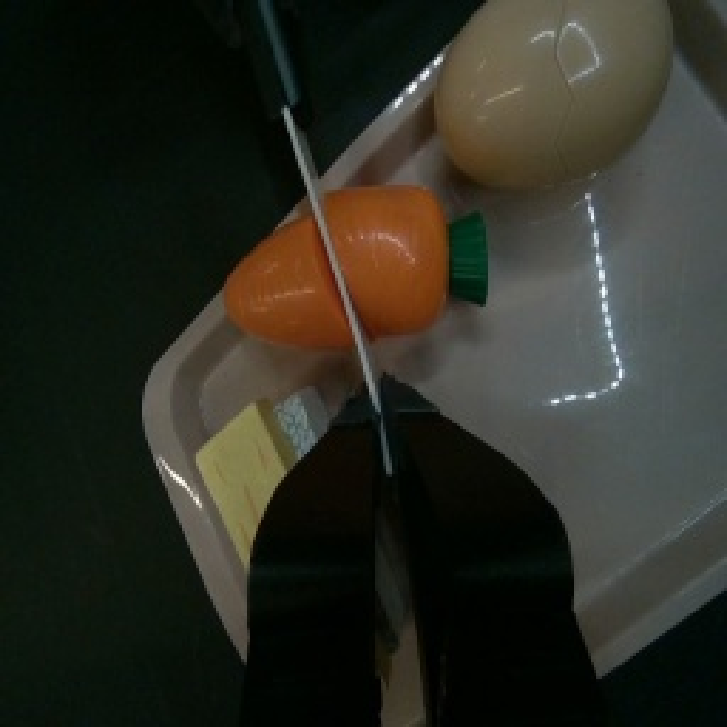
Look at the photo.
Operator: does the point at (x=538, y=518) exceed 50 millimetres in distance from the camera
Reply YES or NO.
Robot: YES
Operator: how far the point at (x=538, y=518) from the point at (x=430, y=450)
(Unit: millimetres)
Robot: 29 millimetres
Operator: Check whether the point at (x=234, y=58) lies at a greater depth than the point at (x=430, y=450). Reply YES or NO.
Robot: YES
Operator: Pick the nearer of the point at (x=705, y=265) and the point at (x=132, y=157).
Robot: The point at (x=705, y=265)
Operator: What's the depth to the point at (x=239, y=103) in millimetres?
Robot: 178 millimetres
